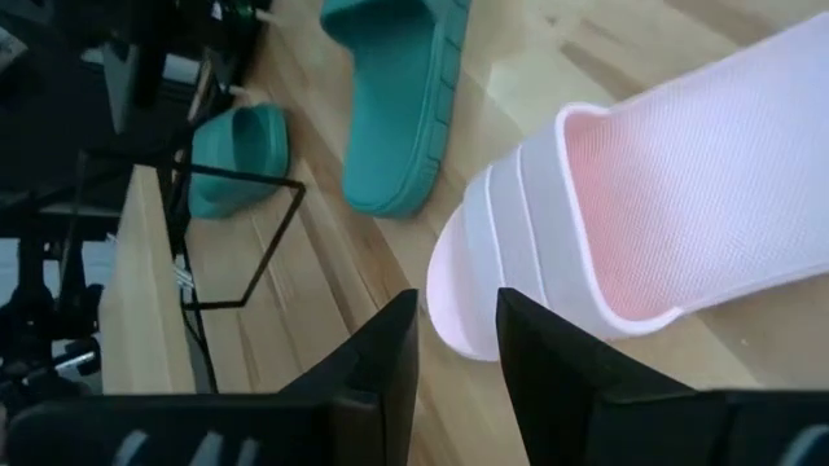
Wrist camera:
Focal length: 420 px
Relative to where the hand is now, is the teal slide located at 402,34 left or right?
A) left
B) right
A)
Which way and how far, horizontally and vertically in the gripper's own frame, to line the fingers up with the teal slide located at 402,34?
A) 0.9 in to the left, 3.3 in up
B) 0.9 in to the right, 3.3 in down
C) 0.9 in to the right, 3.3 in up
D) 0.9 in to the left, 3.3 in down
A)
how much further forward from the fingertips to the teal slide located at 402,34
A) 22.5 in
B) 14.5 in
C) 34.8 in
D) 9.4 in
D)
